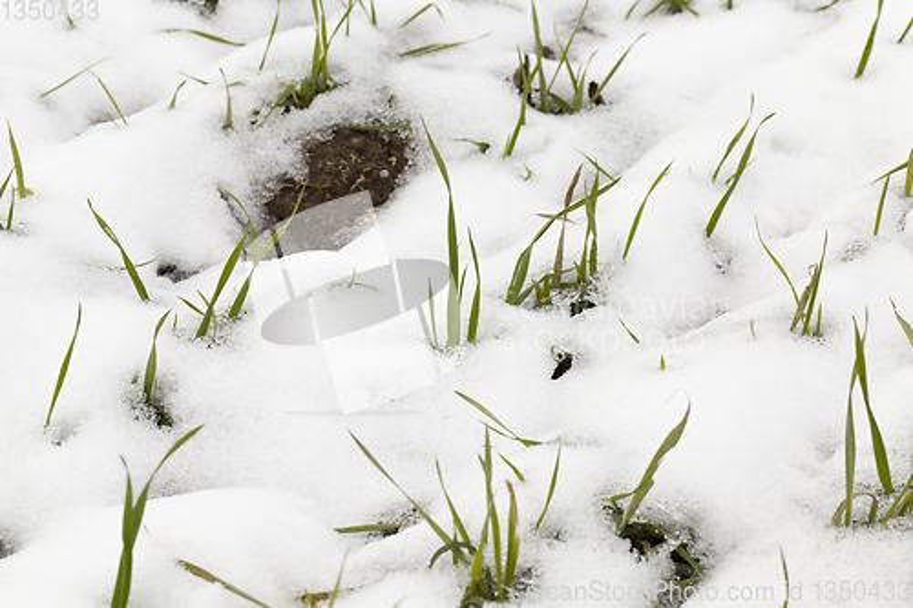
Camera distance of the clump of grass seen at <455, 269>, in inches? 16.2
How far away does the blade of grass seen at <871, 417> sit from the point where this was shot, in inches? 12.3
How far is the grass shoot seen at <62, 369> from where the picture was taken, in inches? 15.0
